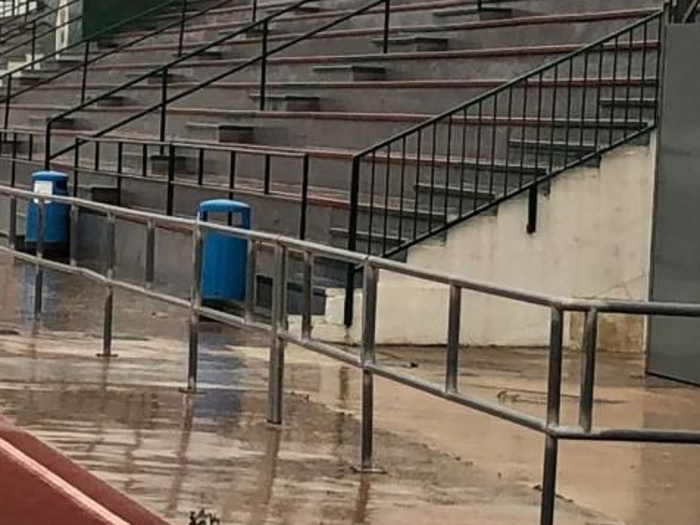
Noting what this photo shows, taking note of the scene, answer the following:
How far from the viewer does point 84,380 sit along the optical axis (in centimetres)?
1432

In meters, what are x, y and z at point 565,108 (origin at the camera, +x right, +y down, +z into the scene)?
(2.08, -1.49, 20.58)

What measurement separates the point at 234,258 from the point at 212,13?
28037mm

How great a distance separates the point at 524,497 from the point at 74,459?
2273 millimetres

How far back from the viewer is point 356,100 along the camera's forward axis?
25.2 meters

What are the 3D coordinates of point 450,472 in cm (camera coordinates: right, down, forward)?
(54, 111, 1140)

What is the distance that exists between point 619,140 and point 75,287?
19.9 ft

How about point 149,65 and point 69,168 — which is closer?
point 69,168

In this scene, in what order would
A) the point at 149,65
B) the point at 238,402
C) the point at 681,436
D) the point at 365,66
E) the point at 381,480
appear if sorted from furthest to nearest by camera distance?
the point at 149,65 > the point at 365,66 > the point at 238,402 > the point at 381,480 > the point at 681,436

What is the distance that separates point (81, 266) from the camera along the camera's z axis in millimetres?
16767

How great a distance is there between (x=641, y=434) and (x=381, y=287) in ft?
26.9

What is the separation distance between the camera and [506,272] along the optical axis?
18478 mm

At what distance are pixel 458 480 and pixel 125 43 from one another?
3349cm

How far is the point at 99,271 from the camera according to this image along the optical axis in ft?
54.5

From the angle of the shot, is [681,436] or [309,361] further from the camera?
[309,361]

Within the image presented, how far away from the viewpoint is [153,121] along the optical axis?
1233 inches

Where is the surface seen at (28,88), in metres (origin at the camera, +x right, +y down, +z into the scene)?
(-6.35, -3.43, 42.32)

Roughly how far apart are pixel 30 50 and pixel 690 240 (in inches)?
1500

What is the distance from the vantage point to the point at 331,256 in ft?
37.8

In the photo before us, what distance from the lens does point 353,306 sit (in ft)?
57.0

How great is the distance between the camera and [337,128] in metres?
24.2

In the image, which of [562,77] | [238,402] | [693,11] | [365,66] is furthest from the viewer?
[365,66]

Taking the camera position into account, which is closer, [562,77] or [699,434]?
[699,434]
